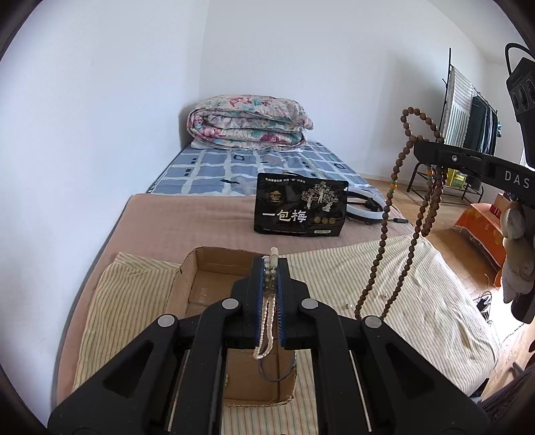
Would you need to add to the striped cloth at pixel x=132, y=290's x-coordinate to reach the centre's x?
=> Yes.
A person stands in front of the camera, facing it. Which of their hands, left or right, is nearer to the striped cloth at pixel x=132, y=290?
=> Right.
